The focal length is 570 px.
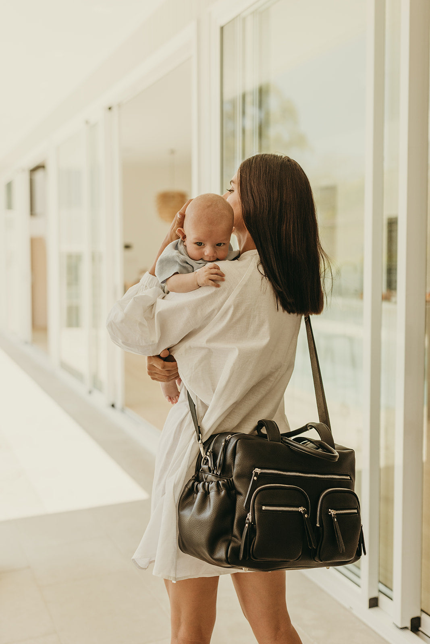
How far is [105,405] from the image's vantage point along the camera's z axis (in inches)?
194

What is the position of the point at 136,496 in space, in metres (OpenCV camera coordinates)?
(-0.42, 0.94, 3.07)

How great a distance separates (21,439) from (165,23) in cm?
295

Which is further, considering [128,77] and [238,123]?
[128,77]

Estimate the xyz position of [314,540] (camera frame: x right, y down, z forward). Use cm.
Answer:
(18, 39, 102)

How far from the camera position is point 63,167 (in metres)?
6.31

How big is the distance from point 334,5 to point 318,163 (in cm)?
59

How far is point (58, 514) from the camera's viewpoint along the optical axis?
2869mm

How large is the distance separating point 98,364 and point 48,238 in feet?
7.81

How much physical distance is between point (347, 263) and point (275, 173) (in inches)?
45.1

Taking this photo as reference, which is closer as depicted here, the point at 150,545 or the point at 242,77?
the point at 150,545

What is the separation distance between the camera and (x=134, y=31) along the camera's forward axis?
401 cm

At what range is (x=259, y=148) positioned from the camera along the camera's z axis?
2701 mm

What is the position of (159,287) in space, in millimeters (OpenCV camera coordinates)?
(-115, -73, 1195)

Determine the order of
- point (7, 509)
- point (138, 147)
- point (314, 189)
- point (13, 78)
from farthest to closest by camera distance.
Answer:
point (138, 147) > point (13, 78) > point (7, 509) > point (314, 189)

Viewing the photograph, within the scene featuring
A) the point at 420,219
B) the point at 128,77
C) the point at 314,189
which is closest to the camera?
the point at 420,219

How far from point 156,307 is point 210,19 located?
2366 millimetres

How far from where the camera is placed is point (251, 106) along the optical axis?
2.73 meters

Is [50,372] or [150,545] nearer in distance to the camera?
[150,545]

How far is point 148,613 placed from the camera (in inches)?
80.8

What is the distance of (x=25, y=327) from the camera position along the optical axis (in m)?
8.95

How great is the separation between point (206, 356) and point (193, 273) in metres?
0.17

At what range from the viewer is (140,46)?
12.8ft
